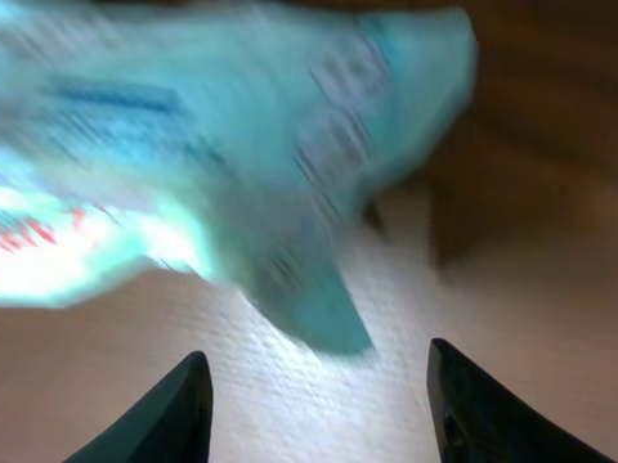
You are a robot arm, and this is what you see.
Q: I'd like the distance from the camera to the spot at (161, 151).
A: 8.5 centimetres.
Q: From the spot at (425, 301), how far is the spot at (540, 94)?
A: 6.1 centimetres.
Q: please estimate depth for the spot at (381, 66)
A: 8.4 centimetres.
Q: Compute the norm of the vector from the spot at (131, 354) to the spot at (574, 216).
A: 14.1 centimetres.
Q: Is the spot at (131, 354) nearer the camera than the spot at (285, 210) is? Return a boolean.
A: False
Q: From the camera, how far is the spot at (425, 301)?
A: 11.9 centimetres.
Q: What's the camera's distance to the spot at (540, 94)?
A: 10.0 centimetres.
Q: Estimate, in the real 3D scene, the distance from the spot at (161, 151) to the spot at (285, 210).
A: 2.8 centimetres.
